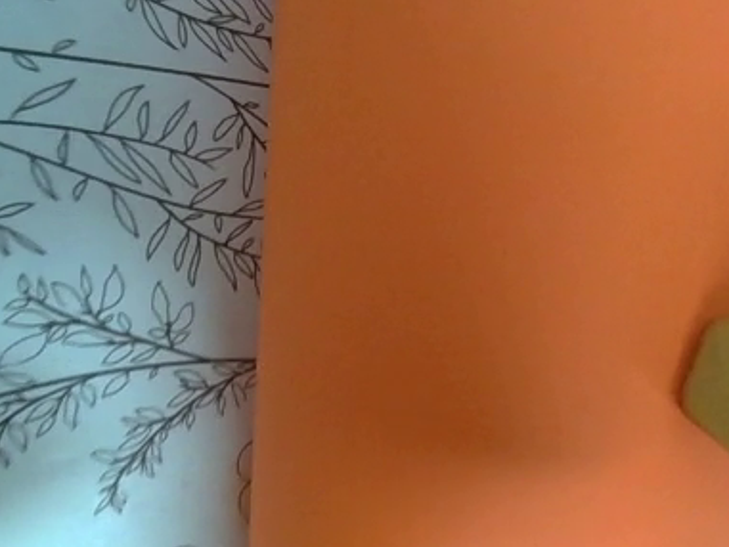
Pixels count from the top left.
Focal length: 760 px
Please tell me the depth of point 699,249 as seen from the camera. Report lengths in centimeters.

about 10.7 centimeters

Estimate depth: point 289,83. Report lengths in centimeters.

about 10.6 centimeters

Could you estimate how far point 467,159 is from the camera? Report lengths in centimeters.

about 9.9 centimeters

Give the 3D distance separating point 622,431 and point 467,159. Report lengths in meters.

about 0.047 meters

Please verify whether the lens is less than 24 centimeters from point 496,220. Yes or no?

yes

